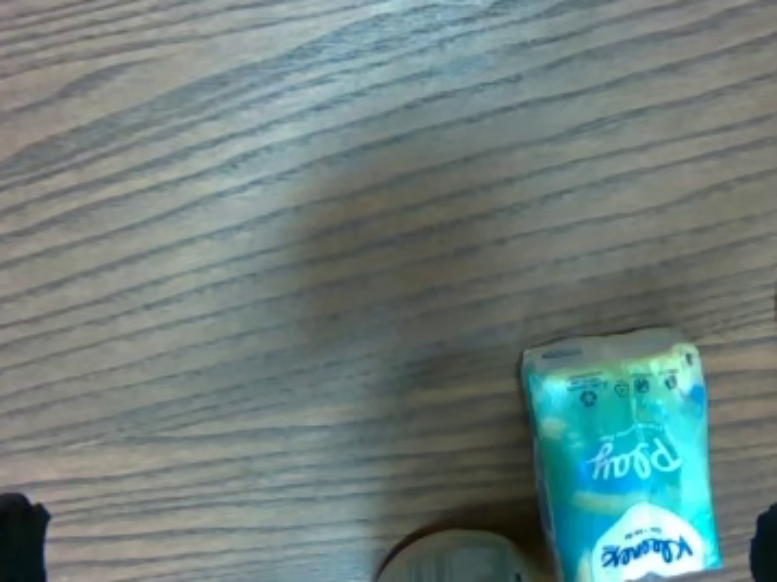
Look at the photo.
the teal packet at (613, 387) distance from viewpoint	20.4 cm.
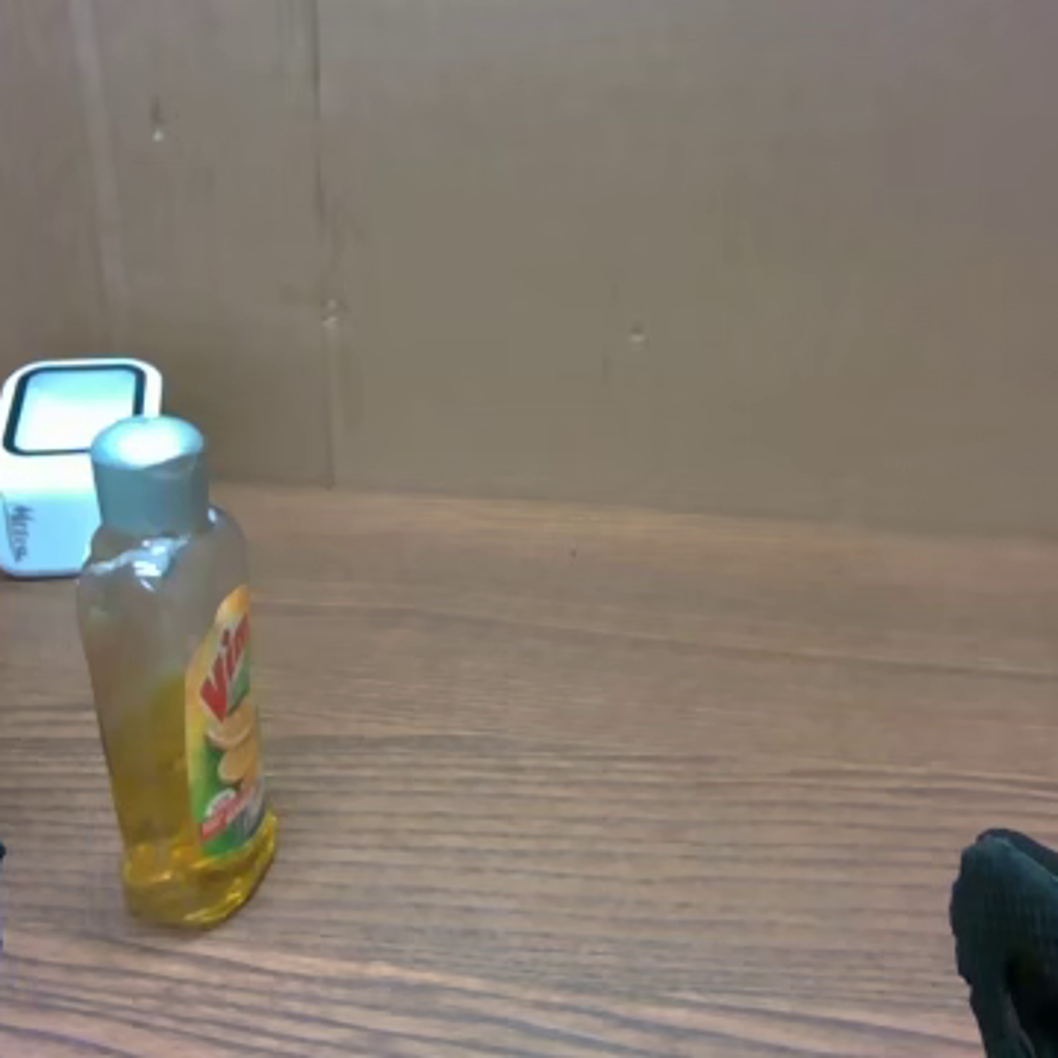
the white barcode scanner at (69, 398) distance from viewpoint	54.7 cm.
